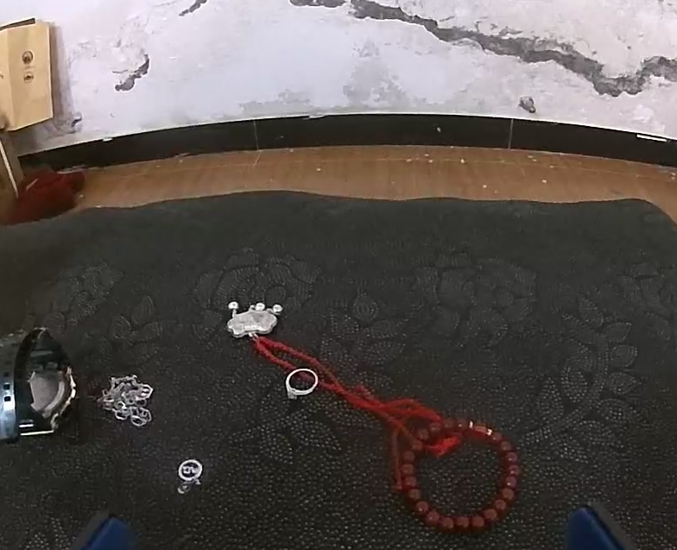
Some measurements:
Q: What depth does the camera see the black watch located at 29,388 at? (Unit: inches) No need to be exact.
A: 11 inches
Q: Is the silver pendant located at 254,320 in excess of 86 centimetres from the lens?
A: No
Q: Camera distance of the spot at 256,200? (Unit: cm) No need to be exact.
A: 49 centimetres
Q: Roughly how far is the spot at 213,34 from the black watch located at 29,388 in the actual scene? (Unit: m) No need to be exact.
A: 1.43 metres
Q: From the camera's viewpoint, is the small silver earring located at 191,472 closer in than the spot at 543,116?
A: Yes
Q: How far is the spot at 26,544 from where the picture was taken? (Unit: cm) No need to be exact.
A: 23 centimetres
